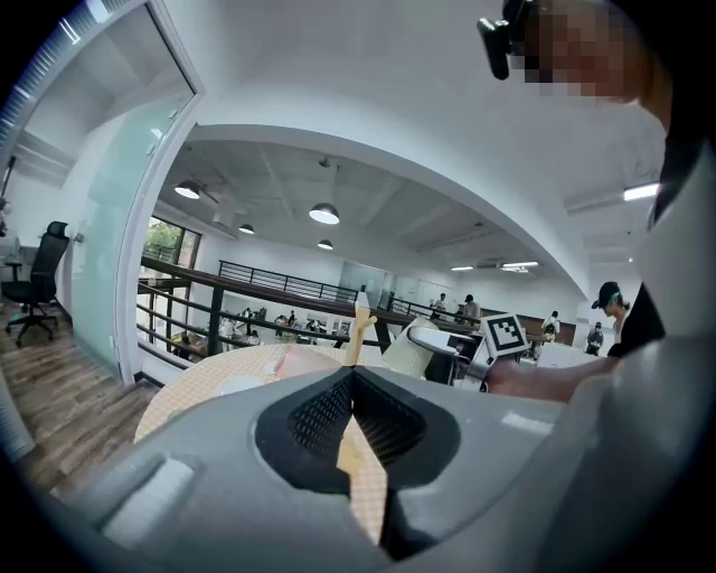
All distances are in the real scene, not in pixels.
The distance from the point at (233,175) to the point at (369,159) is 181 in.
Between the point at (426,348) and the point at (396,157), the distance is 55 in.
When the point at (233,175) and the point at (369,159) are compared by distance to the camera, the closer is the point at (369,159).
